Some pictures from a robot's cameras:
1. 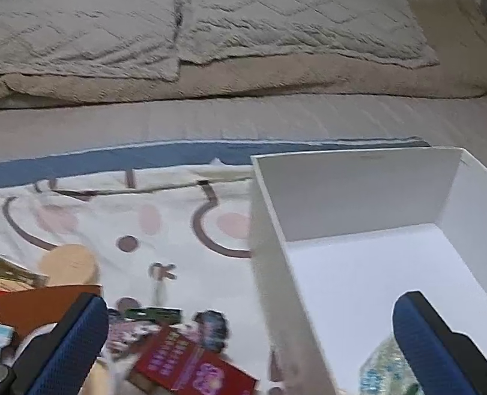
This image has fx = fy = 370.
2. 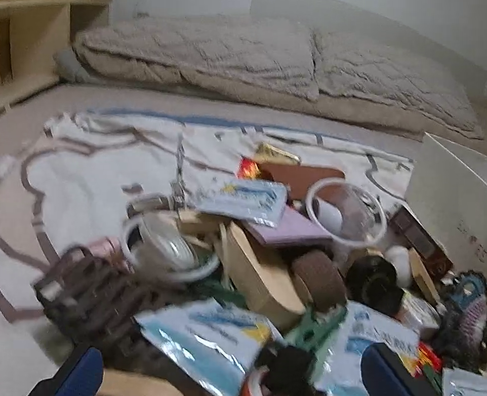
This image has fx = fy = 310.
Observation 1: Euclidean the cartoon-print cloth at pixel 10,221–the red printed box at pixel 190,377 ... 32 centimetres
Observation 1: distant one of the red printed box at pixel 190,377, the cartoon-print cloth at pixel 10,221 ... The cartoon-print cloth
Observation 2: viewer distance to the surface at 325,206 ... 29 centimetres
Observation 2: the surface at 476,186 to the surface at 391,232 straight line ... 13 centimetres
